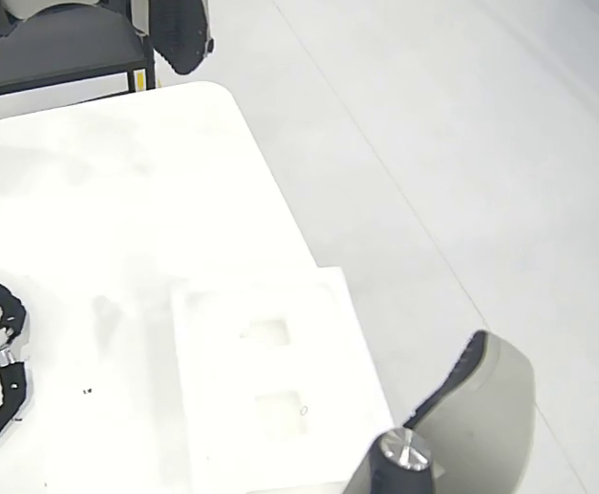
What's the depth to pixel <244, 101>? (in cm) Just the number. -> 167.2
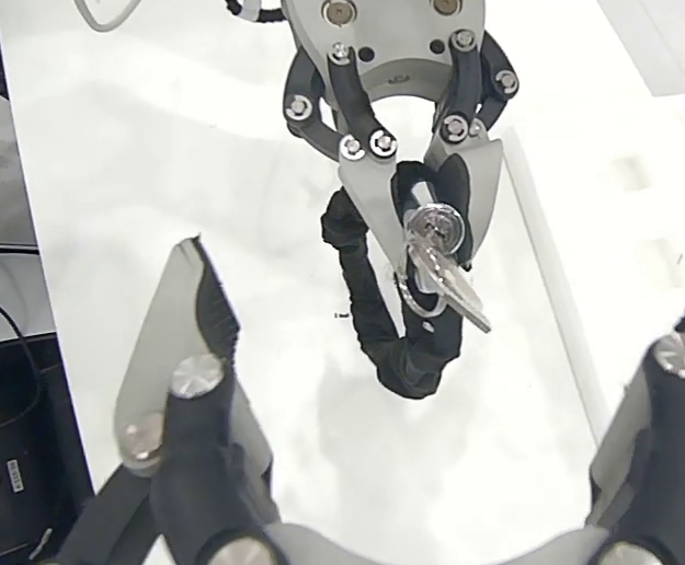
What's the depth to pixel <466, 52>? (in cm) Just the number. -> 17.7
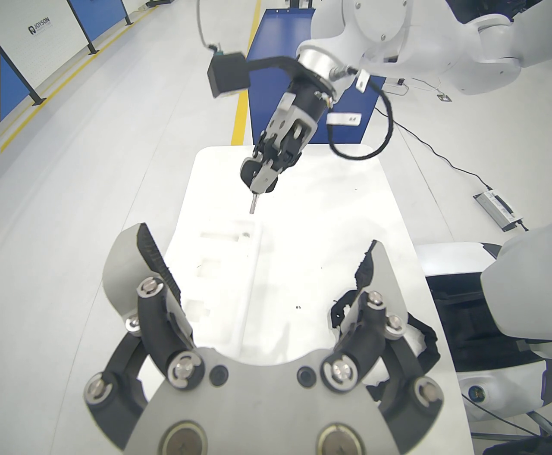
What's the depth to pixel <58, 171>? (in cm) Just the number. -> 156.3
